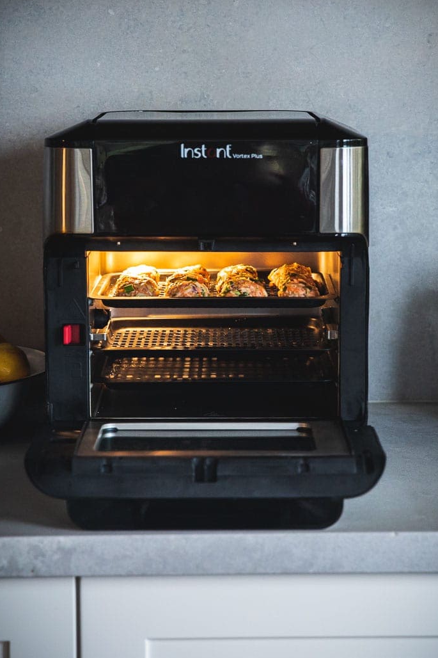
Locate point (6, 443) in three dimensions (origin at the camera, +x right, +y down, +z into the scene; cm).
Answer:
(-31, 17, 133)

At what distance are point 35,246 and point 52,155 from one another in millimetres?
440

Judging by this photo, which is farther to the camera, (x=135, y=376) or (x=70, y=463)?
(x=135, y=376)

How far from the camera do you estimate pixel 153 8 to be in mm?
1456

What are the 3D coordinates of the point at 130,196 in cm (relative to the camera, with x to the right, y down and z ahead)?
(-11, -17, 112)

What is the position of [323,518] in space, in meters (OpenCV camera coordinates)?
(0.12, 0.21, 1.02)

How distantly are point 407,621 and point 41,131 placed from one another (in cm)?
96

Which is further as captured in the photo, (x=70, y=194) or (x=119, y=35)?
(x=119, y=35)

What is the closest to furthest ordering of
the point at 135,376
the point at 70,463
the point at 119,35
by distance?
the point at 70,463 → the point at 135,376 → the point at 119,35

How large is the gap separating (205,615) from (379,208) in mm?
775

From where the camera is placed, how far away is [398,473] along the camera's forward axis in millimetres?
1194

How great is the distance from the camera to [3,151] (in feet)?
4.96

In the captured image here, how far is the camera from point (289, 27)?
1460mm

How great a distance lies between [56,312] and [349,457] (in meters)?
0.41

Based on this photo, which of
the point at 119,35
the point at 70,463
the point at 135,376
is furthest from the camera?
the point at 119,35

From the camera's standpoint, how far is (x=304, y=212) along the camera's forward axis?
1.12 meters

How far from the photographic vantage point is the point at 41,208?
5.03ft

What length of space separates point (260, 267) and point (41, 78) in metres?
0.49

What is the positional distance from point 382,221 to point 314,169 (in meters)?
0.44

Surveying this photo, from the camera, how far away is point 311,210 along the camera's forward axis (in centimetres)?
112

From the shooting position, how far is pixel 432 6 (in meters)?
1.45

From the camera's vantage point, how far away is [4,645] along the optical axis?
1.04 meters
